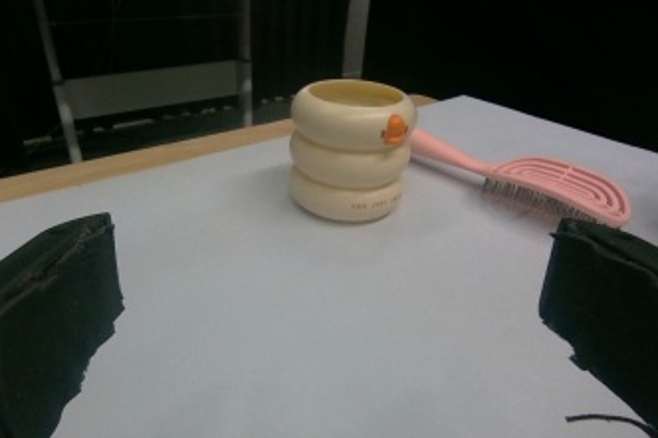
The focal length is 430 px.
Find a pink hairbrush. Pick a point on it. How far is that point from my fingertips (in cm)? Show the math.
Where the fingertips would meet: pixel (326, 244), depth ≈ 11.4 cm
Pink hairbrush: pixel (555, 187), depth ≈ 36.0 cm
Ahead = object depth − fingertip depth = 36.0 − 11.4 = 24.6 cm
Right of the fingertips ≈ 21.5 cm
Down from the fingertips ≈ -3.2 cm
Distance = √(ahead² + right² + down²) = √(24.6² + 21.5² + (-3.2)²) = 32.8 cm
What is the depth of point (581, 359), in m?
0.09
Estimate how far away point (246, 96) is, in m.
1.95
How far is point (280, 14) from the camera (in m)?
2.26
